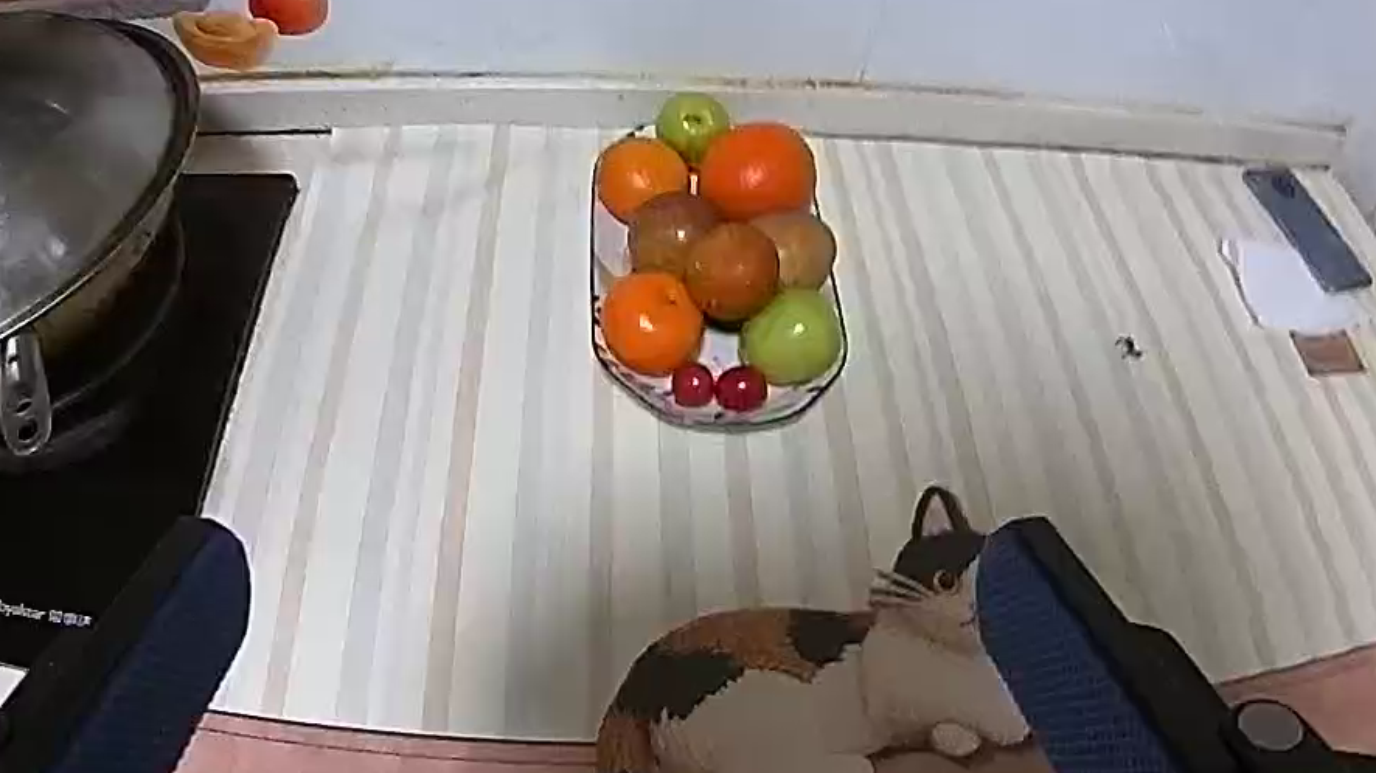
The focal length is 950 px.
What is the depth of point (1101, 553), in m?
0.500
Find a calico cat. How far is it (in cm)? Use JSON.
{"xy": [769, 703], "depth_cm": 44.3}
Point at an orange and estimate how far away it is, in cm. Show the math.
Position in the image: (648, 317)
Edge pixels: (620, 278), (678, 365)
Span in the image = √((678 - 620)² + (365 - 278)²) = 105 px
Physical span ≈ 6.1 cm
Distance from the camera = focal length · physical span / span in the image = 950 · 6.1 / 105 = 55.2 cm
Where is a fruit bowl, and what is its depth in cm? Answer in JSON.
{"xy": [735, 402], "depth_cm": 54.5}
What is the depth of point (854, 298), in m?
0.638
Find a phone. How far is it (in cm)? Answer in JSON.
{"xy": [1296, 213], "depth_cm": 71.9}
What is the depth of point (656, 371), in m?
0.551
